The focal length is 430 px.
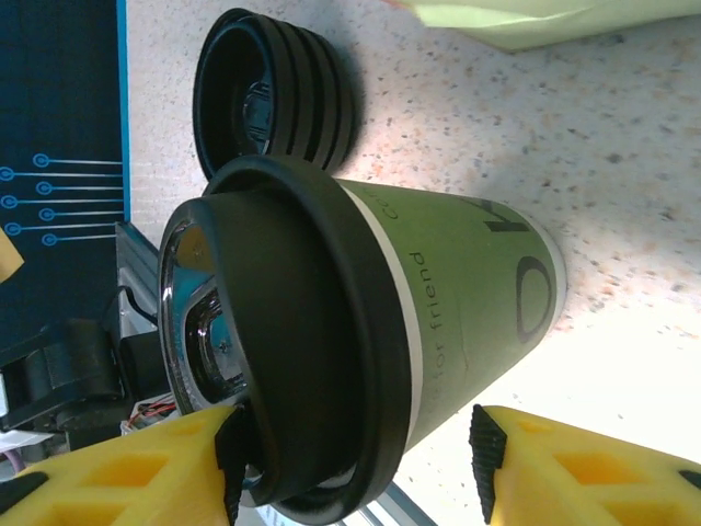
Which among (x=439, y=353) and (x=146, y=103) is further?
(x=146, y=103)

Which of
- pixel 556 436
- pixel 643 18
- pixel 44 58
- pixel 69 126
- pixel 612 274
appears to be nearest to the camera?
pixel 556 436

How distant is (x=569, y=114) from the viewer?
14.8 centimetres

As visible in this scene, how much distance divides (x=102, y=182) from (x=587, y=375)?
0.662m

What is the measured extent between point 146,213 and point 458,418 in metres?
0.465

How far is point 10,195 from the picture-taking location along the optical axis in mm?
550

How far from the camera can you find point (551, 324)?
152mm

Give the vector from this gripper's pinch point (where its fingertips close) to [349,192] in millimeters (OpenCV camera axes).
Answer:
(-2, -52, 5)

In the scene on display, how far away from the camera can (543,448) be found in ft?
0.230

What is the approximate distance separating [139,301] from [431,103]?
0.540 m

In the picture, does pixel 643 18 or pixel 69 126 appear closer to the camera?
pixel 643 18

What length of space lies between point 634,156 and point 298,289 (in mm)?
121

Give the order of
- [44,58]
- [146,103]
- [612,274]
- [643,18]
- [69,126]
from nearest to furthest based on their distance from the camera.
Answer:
1. [643,18]
2. [612,274]
3. [146,103]
4. [44,58]
5. [69,126]

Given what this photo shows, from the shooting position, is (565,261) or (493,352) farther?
(565,261)

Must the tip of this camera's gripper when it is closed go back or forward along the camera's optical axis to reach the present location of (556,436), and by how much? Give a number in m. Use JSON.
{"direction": "back", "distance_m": 0.019}

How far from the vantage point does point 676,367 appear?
133mm

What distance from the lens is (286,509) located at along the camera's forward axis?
9.7cm

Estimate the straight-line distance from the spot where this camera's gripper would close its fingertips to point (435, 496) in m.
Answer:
0.154

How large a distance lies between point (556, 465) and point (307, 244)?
5.6cm

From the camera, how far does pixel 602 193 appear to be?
0.143 m

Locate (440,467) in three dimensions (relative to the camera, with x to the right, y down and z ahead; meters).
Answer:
(0.044, 0.099, 0.212)

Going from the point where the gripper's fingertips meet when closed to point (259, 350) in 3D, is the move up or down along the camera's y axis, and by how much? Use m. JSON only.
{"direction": "up", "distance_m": 0.021}

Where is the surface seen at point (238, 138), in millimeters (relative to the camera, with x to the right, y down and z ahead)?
(-65, -74, 246)

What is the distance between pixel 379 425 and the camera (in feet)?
0.248

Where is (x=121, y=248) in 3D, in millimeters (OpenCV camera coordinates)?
(-348, -29, 642)

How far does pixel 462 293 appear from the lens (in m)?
0.100

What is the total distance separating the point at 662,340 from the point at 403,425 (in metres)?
0.105
